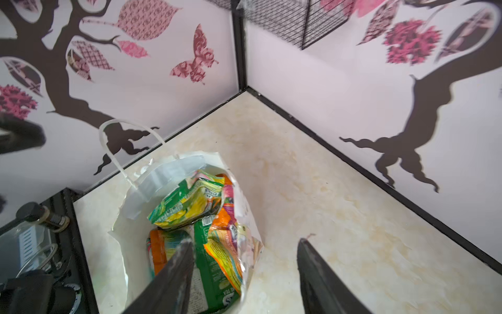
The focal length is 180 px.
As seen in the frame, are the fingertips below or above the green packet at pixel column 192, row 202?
below
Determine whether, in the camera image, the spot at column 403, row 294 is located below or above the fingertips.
below
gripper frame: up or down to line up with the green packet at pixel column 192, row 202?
down
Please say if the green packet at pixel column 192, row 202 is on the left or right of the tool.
left
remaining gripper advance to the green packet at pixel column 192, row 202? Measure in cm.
17.5 cm
